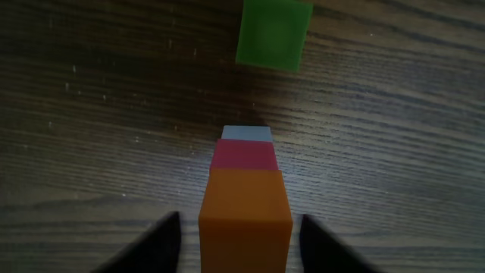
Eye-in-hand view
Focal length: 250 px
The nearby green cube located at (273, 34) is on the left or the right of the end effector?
right

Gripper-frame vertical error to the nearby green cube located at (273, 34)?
68 millimeters up

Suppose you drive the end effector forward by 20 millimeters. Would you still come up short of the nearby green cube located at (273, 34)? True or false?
true

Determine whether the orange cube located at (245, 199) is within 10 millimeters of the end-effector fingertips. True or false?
false

